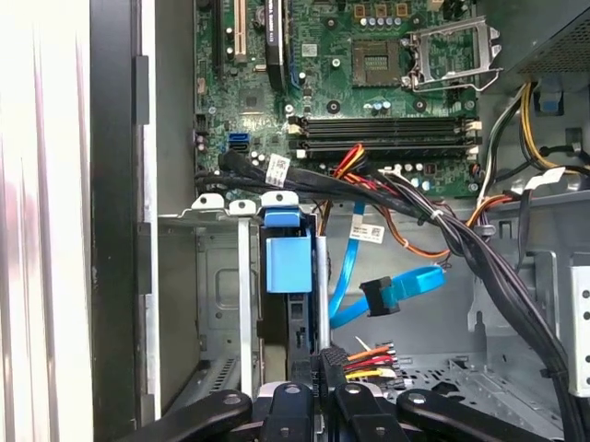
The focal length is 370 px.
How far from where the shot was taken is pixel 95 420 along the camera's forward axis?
0.503 ft

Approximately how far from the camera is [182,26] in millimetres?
279

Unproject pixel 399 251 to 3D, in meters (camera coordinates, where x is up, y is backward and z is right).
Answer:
(-0.024, -0.327, 0.095)

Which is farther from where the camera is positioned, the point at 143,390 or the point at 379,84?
the point at 379,84

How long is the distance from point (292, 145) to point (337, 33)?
0.112 metres

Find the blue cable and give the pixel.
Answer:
(406,284)

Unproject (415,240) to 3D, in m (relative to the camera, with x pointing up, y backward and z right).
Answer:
(-0.014, -0.320, 0.107)

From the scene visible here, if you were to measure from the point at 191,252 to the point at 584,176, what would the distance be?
33.8 centimetres

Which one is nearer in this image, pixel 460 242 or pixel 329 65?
pixel 460 242

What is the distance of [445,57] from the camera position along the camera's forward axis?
12.45 inches

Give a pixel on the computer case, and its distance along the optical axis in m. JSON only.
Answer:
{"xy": [115, 277], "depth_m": 0.156}

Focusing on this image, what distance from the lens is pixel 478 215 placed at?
291 millimetres

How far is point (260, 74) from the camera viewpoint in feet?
1.039

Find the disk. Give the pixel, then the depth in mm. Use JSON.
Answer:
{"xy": [288, 263], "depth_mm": 173}

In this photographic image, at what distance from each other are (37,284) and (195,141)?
19.9cm

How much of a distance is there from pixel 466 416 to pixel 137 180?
151mm

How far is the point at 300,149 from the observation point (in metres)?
0.298

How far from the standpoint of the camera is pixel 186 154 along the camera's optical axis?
0.286 metres

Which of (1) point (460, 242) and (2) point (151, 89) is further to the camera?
(1) point (460, 242)

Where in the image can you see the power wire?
(368, 352)

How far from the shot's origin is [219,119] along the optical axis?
1.034ft
